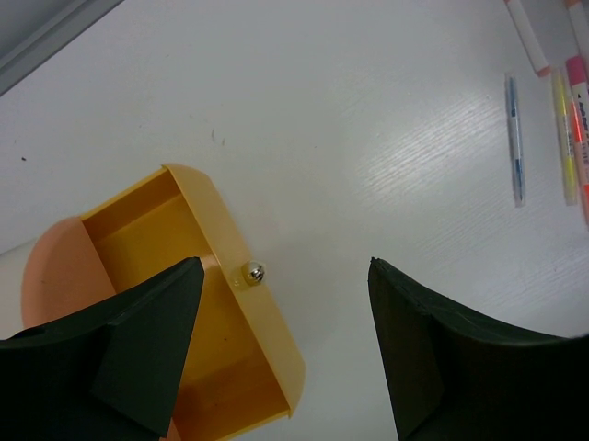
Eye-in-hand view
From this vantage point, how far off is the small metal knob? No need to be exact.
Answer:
0.31 m.
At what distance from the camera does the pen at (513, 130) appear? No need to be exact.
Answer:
0.40 m.
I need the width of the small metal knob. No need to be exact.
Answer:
0.02 m.
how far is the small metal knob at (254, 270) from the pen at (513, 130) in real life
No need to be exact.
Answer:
0.33 m.
